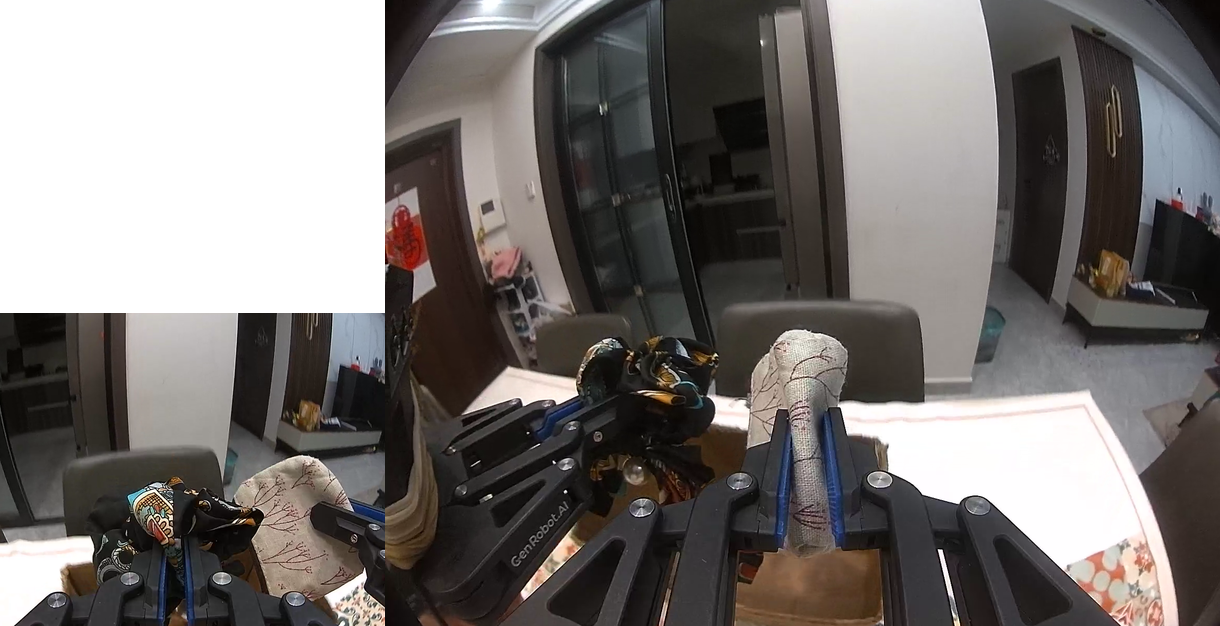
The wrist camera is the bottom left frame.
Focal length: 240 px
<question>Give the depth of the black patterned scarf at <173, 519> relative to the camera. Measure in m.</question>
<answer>Roughly 0.094 m.</answer>
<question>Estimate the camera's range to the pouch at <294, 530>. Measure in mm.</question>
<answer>Roughly 143 mm.</answer>
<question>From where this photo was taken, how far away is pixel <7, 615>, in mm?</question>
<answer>Roughly 239 mm.</answer>
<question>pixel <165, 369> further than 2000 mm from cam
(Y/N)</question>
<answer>N.</answer>
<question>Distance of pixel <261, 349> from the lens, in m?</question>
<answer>Roughly 2.602 m.</answer>
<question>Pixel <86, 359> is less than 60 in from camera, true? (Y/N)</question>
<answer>Y.</answer>
